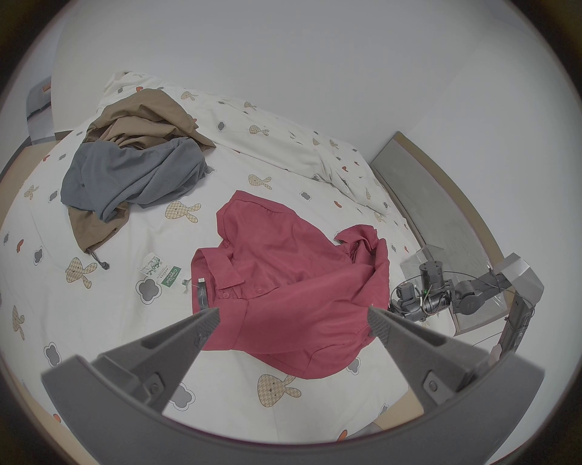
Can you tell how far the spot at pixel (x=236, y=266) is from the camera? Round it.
Approximately 0.28m
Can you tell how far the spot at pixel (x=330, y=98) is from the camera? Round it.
Approximately 0.80m
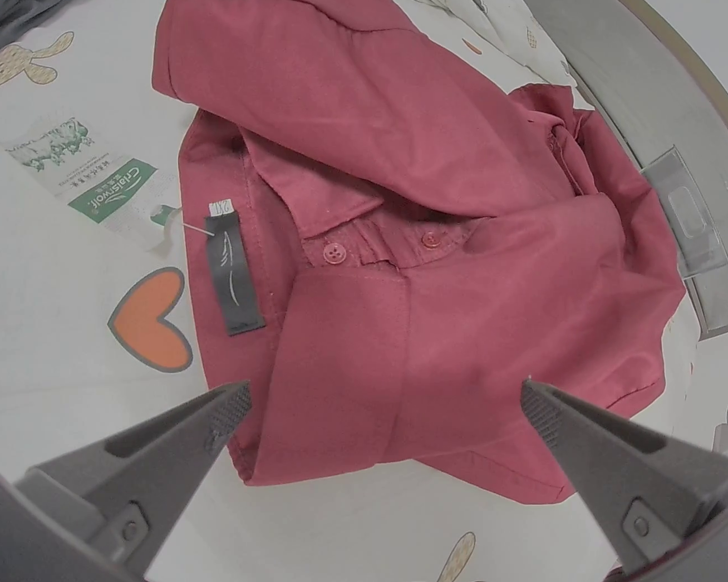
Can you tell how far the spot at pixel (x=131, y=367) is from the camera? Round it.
Approximately 0.10m
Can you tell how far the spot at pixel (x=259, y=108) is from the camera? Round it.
Approximately 0.10m
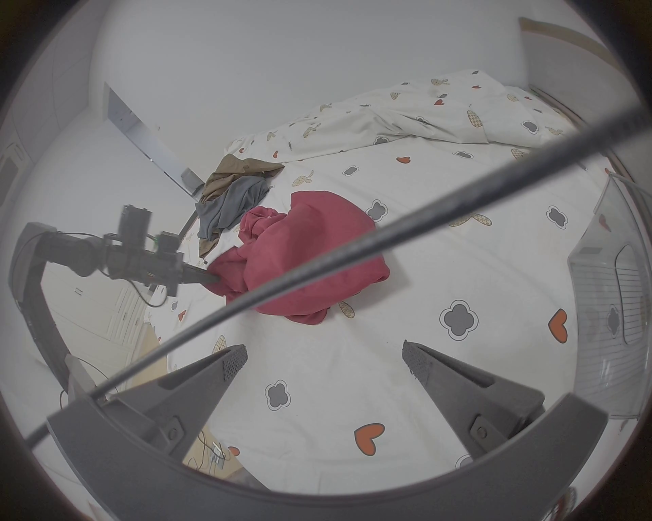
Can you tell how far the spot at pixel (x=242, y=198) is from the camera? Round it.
Approximately 0.56m
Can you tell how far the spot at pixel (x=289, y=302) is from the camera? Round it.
Approximately 0.23m
